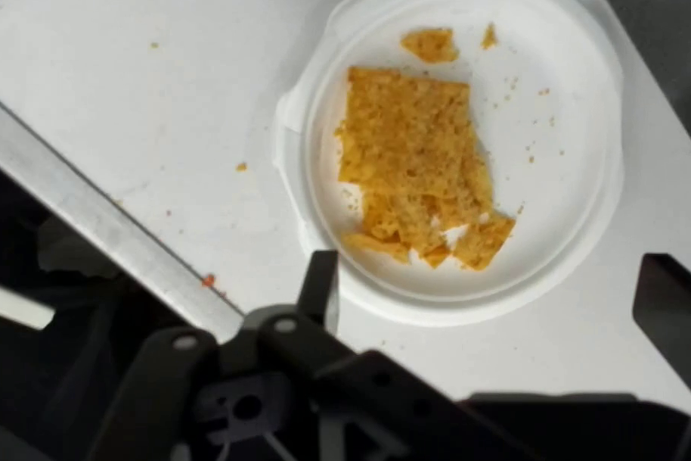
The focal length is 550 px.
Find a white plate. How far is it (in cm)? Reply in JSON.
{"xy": [543, 79], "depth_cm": 23.5}
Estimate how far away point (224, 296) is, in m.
0.24
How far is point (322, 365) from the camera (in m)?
0.10
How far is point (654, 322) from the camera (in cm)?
14.9
